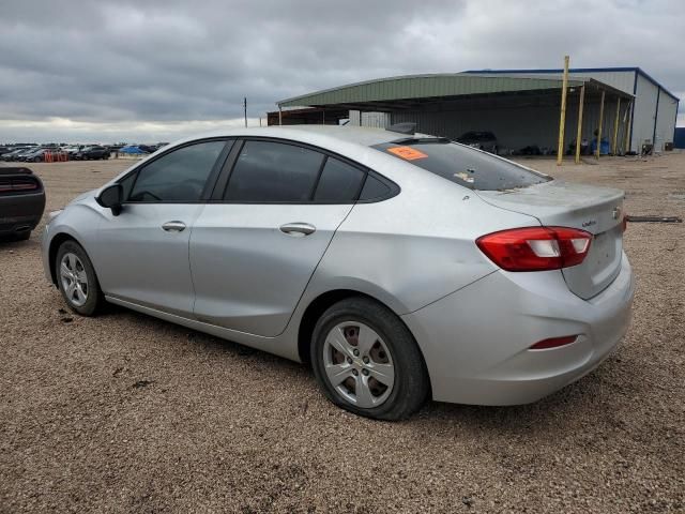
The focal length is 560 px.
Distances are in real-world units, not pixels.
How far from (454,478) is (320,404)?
932 mm

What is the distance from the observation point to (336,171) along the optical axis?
10.1 feet

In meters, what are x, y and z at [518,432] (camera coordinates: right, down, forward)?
(0.89, 0.89, 2.85)

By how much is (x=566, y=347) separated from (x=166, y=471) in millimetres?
1890

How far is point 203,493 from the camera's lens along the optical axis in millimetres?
2408

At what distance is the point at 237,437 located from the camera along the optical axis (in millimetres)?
2832

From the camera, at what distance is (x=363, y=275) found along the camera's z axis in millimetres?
2744

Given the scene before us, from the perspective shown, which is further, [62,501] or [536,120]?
[536,120]

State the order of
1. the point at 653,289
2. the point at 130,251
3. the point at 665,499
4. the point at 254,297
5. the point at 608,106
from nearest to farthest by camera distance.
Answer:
the point at 665,499, the point at 254,297, the point at 130,251, the point at 653,289, the point at 608,106

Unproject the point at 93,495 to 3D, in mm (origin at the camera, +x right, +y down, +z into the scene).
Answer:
(-1065, 1019, 2402)

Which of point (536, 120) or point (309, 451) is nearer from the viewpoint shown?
point (309, 451)

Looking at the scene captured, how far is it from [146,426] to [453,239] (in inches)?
73.0

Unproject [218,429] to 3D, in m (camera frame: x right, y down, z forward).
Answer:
(-0.64, 0.89, 2.90)

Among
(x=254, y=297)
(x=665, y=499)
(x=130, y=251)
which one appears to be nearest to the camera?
(x=665, y=499)

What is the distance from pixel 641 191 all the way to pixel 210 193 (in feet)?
45.7

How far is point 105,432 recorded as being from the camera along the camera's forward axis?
2.89 meters

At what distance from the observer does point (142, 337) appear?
421 cm

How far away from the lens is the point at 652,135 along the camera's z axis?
48156mm

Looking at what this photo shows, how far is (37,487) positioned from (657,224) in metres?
9.24

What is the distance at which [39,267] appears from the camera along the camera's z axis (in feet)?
22.0

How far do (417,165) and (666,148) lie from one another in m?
60.8

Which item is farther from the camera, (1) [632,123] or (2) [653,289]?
(1) [632,123]

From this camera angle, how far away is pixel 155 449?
2734 millimetres
